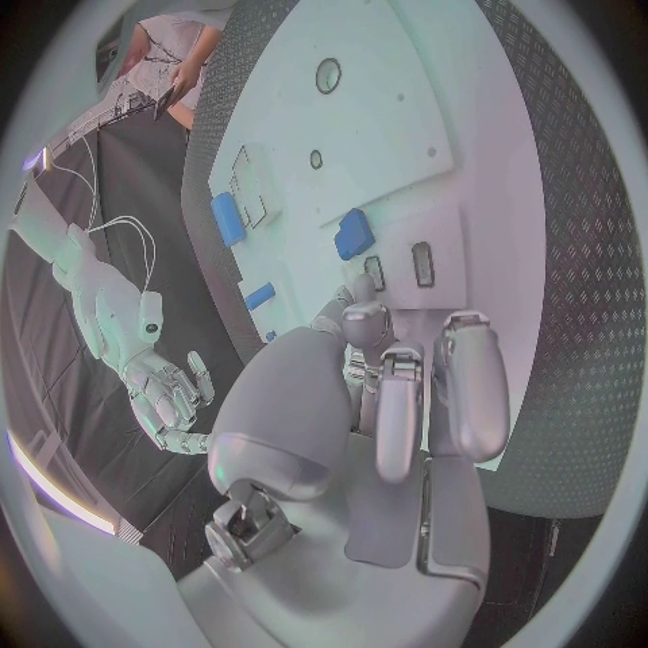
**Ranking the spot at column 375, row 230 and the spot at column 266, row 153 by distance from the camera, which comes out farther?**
My answer is the spot at column 266, row 153.

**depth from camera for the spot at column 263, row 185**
It's 15.9cm away.

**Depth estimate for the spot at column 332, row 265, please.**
15.8cm.

